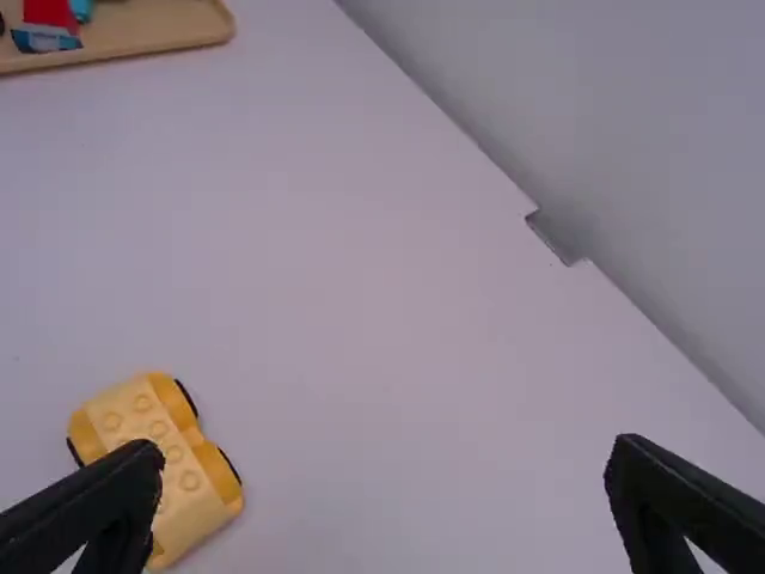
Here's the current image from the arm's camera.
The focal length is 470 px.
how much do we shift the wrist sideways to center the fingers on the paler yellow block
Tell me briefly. 4.9 inches left, roughly.
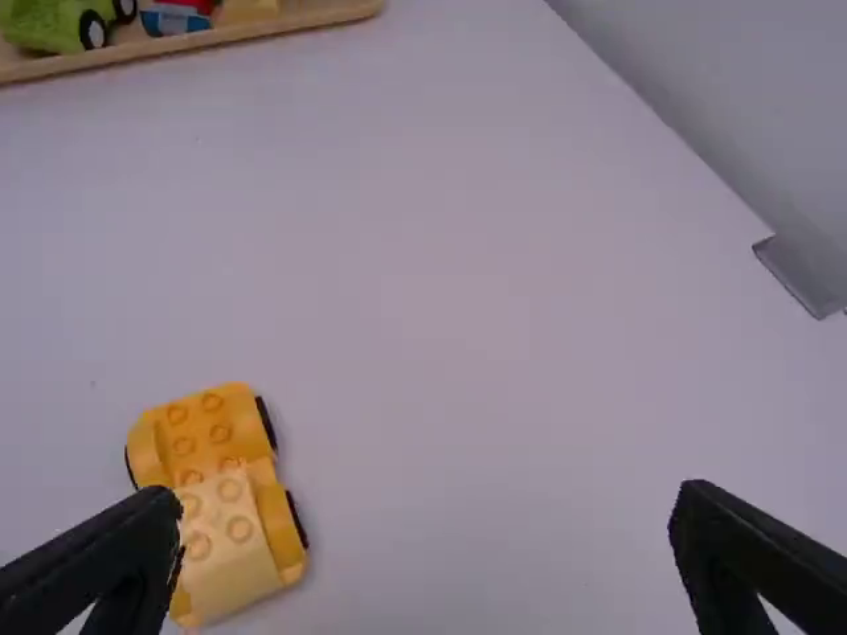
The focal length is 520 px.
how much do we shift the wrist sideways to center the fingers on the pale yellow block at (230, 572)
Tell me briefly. 2.9 inches left, roughly.
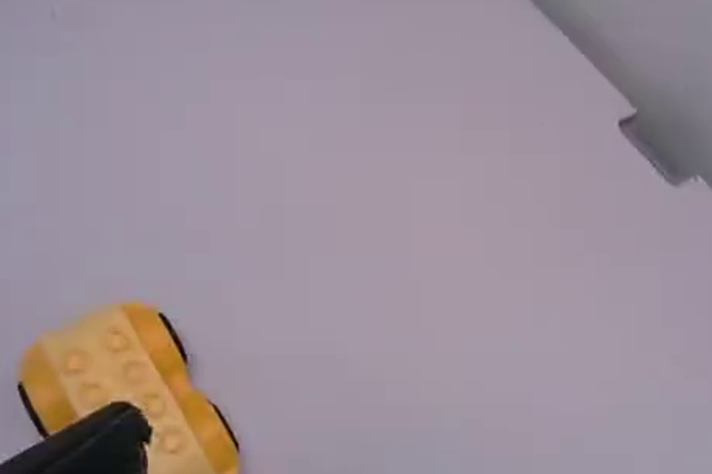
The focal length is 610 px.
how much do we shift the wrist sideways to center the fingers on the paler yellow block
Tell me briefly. 5.1 inches left, roughly.
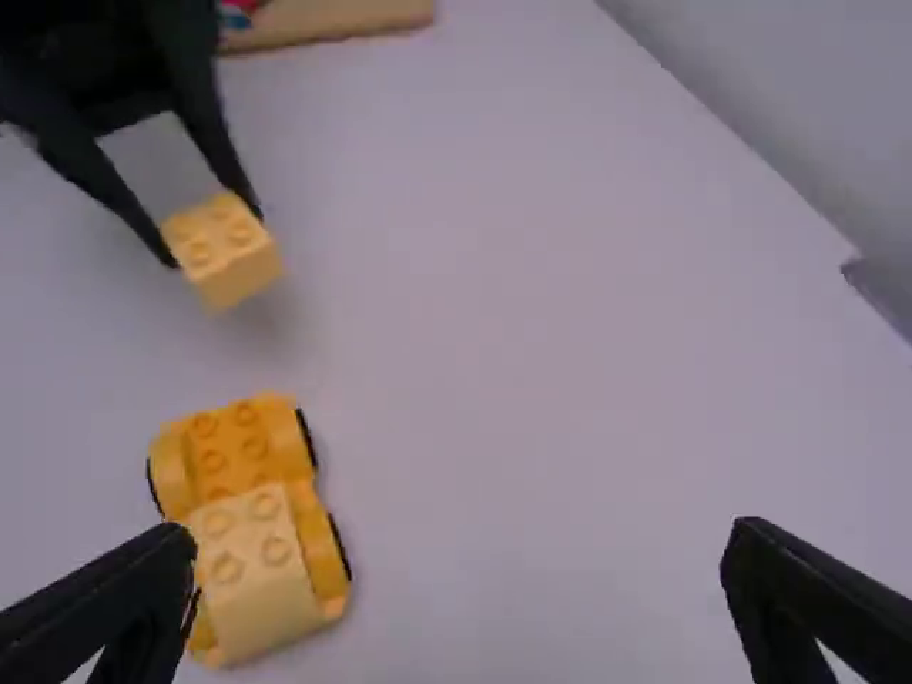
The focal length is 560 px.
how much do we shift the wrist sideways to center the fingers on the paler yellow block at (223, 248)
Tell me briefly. 3.4 inches left, roughly.
